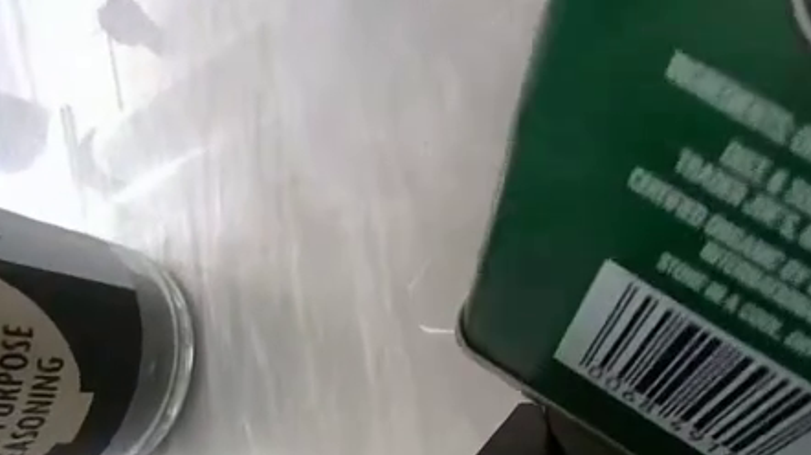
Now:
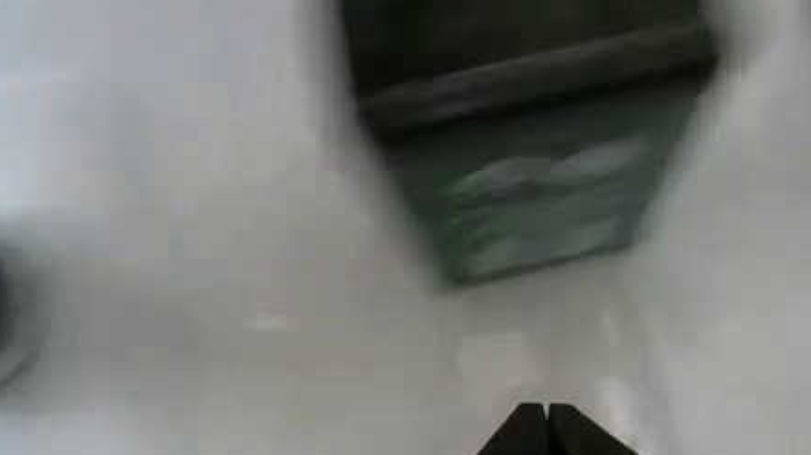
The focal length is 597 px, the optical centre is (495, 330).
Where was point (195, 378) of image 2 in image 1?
[364, 407]
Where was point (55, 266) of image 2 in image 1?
[204, 290]
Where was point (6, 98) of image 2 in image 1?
[144, 114]
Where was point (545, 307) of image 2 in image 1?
out of view
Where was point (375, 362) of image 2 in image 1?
hidden
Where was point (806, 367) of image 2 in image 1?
out of view
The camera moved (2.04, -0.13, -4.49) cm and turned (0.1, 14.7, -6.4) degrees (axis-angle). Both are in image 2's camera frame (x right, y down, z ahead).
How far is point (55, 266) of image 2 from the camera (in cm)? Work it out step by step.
In image 1: (204, 290)
Lens distortion: small
With the camera's turn undone = (204, 290) rotated by (-0.1, -14.7, 6.4) degrees = (-10, 236)
Parallax in x = -10 - 55 = -65 px
Pixels from centre = -10 - 495 = -505 px
Depth = (focal length * move right - pixels from centre * move ahead) / parallax = (597 * 2.04 - (-505) * (-4.49)) / (-65) = (1217.88 - 2267.45) / (-65) = -1049.57 / (-65) = 16.1 cm
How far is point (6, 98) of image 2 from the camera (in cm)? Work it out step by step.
In image 1: (144, 114)
Lens distortion: small
With the camera's turn undone = (144, 114) rotated by (-0.1, -14.7, 6.4) degrees = (-69, 13)
Parallax in y = 13 - 98 = -85 px
Pixels from centre = 13 - 330 = -317 px
Depth = (focal length * move down - pixels from centre * move ahead) / parallax = (597 * (-0.13) - (-317) * (-4.49)) / (-85) = (-77.61 - 1423.33) / (-85) = -1500.94 / (-85) = 17.7 cm
